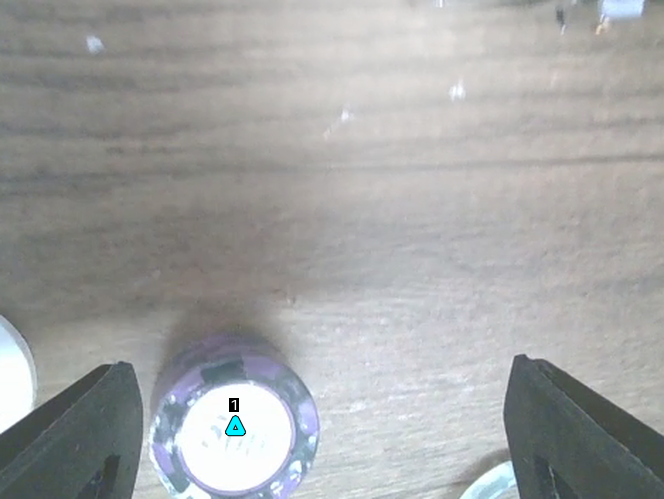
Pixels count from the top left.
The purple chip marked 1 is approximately 0.040 m in width.
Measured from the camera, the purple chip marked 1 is 0.132 m away.
